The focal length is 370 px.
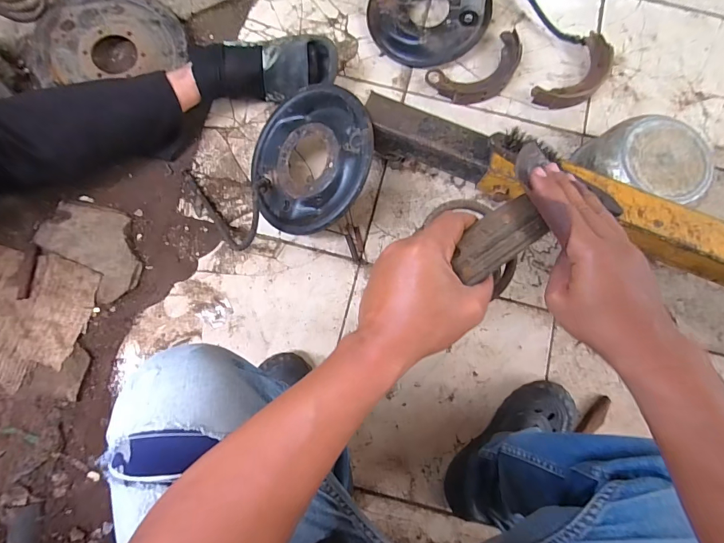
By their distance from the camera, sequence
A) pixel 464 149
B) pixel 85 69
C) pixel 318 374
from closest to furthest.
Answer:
pixel 318 374, pixel 464 149, pixel 85 69

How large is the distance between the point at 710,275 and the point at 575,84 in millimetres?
468

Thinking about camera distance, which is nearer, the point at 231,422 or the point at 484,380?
the point at 231,422

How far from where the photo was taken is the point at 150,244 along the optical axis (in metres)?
0.74

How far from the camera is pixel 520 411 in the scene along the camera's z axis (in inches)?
25.27

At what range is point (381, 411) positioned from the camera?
2.229ft

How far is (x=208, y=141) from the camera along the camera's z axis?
2.566ft

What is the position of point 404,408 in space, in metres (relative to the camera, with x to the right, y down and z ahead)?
(0.079, 0.254, 0.680)

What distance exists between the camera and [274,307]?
0.71 metres

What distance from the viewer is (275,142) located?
2.404 ft

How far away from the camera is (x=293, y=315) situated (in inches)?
28.11

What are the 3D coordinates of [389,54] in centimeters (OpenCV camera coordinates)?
(6.2, -48.5, 82.1)

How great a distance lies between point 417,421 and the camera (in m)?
0.68

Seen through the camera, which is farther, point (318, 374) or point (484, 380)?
point (484, 380)

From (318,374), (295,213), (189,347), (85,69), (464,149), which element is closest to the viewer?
(318,374)

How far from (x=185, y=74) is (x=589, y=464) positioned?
86.0cm

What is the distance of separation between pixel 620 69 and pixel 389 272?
0.92 metres

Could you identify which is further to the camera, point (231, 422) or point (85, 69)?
point (85, 69)

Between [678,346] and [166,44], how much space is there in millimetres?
998

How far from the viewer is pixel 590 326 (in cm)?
26.7

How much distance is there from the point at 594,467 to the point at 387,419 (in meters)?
0.36

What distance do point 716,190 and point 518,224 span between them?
33.05 inches

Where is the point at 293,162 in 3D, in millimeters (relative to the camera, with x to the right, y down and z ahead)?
(-144, -229, 772)
